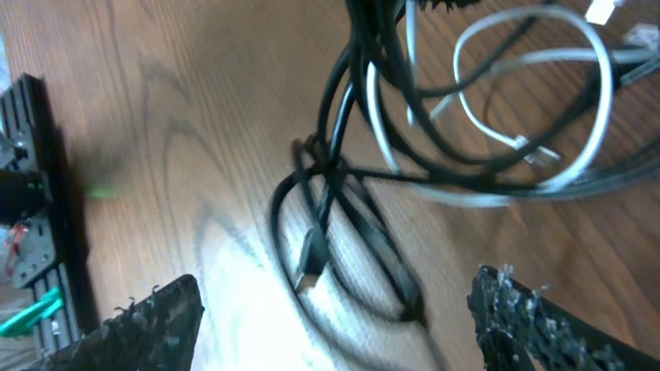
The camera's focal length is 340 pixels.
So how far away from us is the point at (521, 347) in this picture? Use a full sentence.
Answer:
The estimated depth of the point at (521, 347) from the camera is 66 millimeters.
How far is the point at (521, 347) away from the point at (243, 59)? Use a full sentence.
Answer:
The distance from the point at (521, 347) to the point at (243, 59) is 348 millimeters.
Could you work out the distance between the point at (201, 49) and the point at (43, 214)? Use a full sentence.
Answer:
A string stretched from the point at (201, 49) to the point at (43, 214) would measure 257 millimeters.
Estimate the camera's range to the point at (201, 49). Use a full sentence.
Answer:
Seen from the camera, the point at (201, 49) lies at a depth of 374 millimeters.
